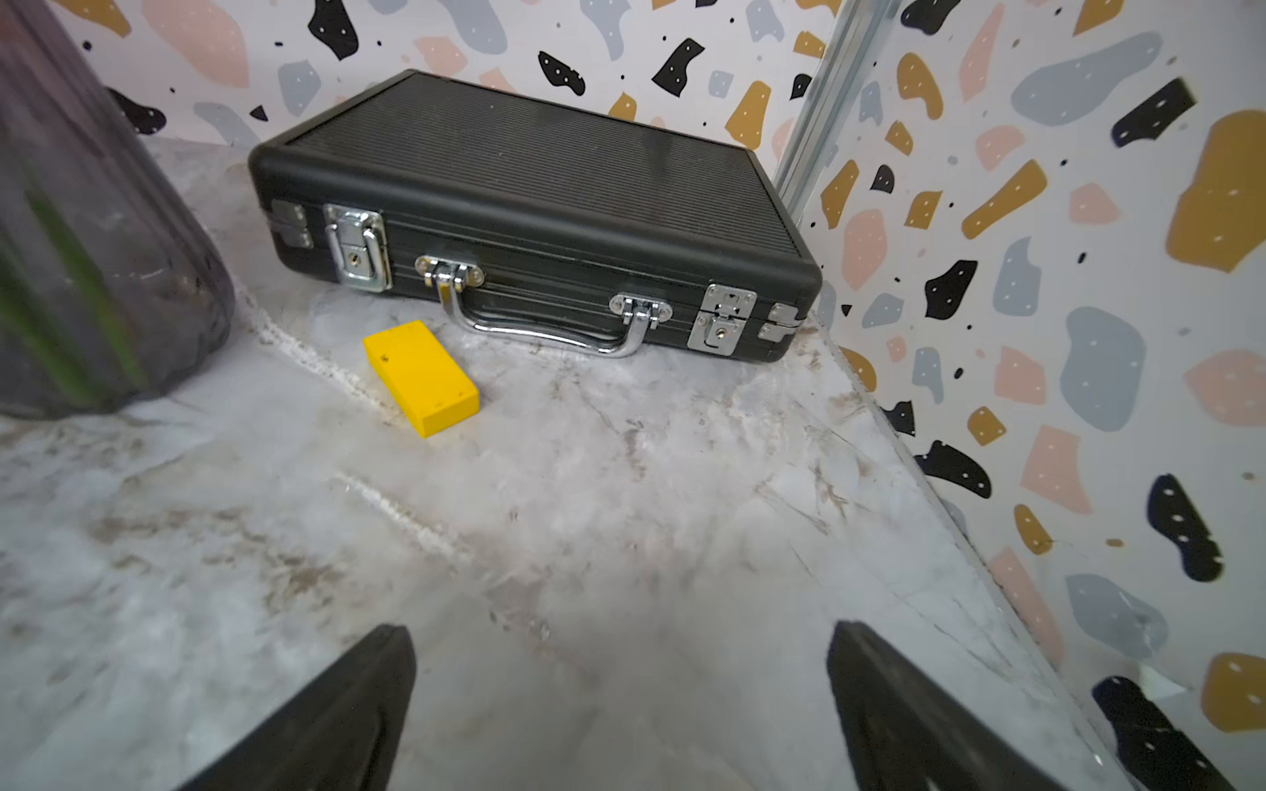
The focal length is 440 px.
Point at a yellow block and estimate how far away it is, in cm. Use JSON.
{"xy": [421, 376], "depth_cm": 21.0}
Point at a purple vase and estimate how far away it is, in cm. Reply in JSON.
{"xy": [102, 275], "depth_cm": 15.4}
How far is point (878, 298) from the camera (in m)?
0.387
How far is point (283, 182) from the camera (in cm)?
21.1
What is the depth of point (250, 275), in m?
0.248
